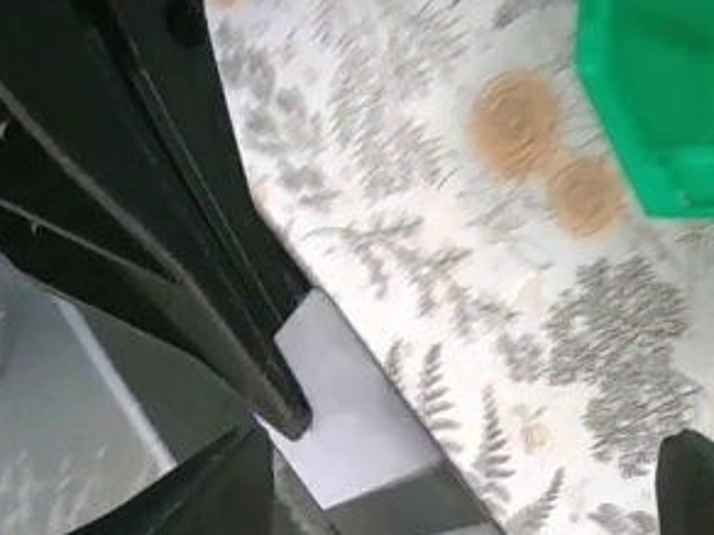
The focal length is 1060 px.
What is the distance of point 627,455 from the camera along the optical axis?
14.41 inches

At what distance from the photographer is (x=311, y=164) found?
0.463 m

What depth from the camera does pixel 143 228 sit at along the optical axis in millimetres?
197

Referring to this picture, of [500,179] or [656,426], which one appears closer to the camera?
[656,426]

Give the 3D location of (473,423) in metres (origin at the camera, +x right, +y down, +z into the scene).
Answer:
(0.046, 0.061, 0.410)

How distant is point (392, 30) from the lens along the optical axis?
0.434 metres

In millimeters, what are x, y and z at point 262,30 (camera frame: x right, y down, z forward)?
(-40, -105, 482)

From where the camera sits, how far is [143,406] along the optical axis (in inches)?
21.14

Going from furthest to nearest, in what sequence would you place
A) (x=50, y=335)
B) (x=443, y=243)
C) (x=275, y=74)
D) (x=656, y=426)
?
(x=50, y=335) → (x=275, y=74) → (x=443, y=243) → (x=656, y=426)

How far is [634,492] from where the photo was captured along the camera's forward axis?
1.195ft

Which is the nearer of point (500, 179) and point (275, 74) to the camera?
point (500, 179)

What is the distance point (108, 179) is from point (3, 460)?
0.471 meters

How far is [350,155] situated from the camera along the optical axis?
1.474 feet

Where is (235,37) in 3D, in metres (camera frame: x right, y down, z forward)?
(-0.053, -0.104, 0.495)

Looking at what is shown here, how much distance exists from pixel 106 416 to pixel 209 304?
374 mm

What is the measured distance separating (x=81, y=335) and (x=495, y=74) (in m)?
0.279

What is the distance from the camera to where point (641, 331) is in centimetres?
36.2

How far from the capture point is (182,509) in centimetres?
10.9

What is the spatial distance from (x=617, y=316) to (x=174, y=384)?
0.782 ft

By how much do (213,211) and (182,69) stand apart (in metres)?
0.026

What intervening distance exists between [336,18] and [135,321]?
0.255 m

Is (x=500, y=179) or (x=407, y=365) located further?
(x=407, y=365)

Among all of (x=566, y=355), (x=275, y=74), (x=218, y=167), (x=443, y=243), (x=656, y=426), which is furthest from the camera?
(x=275, y=74)
